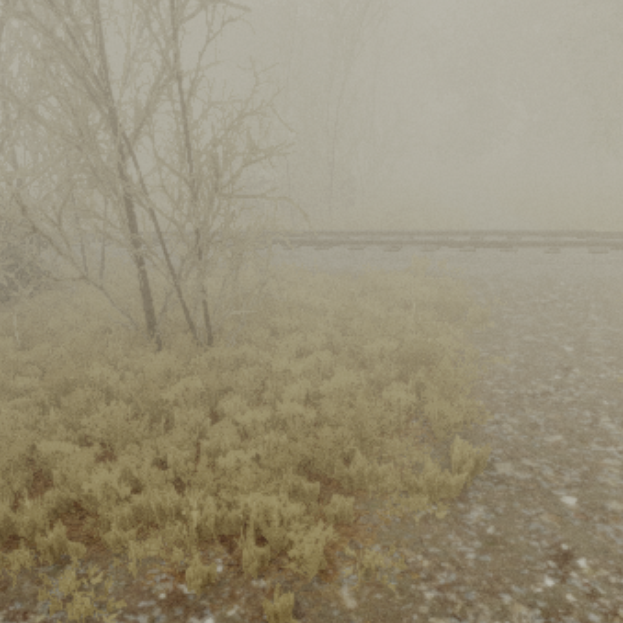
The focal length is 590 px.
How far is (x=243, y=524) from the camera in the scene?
6.11 meters

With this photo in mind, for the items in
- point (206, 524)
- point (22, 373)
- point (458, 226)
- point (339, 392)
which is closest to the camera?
point (206, 524)

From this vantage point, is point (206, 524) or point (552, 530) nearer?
point (206, 524)

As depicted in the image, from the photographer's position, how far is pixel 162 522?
619 cm

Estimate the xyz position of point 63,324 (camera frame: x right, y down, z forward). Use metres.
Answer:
(-5.63, 0.33, 12.95)

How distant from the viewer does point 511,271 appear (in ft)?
49.2

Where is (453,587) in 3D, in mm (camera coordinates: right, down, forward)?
(1284, 2541, 5251)

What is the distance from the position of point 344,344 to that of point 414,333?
1.28m

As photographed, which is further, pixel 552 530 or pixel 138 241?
pixel 138 241

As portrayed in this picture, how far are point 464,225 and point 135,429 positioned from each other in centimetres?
1892

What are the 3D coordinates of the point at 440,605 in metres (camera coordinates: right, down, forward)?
(1.12, 2.61, 5.04)

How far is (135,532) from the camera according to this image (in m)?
5.89

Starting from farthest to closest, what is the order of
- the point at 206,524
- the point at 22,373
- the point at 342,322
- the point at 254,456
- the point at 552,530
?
the point at 342,322 → the point at 22,373 → the point at 254,456 → the point at 552,530 → the point at 206,524

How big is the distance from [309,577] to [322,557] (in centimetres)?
23

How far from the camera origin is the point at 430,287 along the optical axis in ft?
45.6

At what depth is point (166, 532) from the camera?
19.7 ft

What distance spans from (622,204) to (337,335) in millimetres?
17430

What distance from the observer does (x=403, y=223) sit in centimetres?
2233

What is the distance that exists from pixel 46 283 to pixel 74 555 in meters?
10.8

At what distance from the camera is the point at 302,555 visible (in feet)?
17.8

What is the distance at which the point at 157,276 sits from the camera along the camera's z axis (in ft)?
55.9

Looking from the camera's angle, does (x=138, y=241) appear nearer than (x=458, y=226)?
Yes
